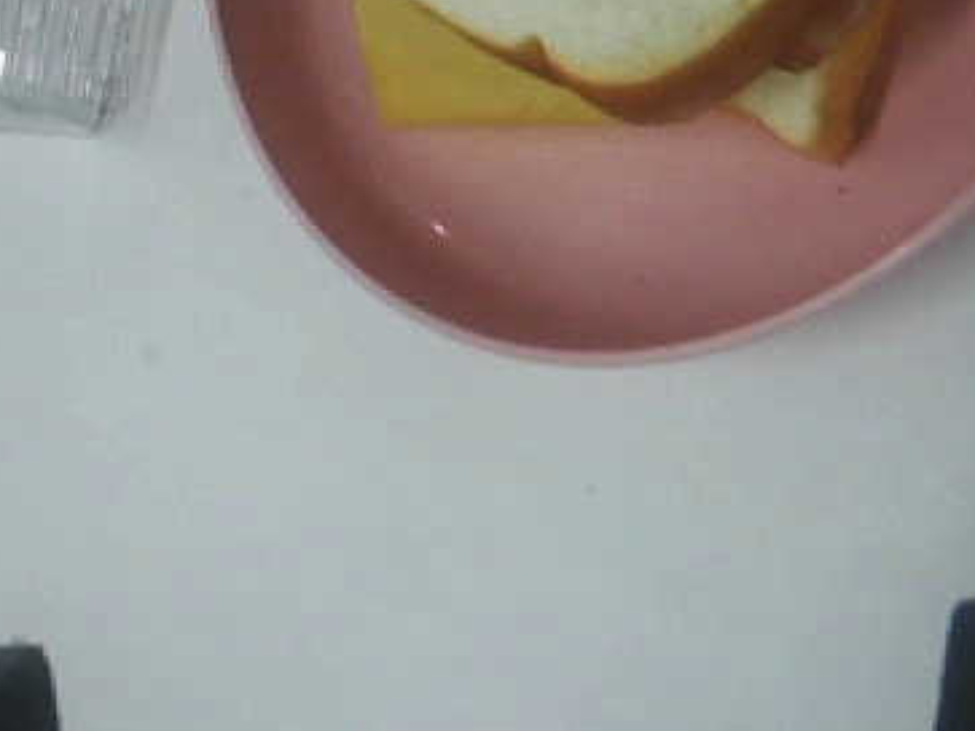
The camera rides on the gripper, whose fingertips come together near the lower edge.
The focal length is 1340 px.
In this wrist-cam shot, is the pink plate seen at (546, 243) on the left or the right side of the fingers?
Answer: Right, that's it.
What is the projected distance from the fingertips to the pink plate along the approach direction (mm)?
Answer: 182 mm in the pointing direction.
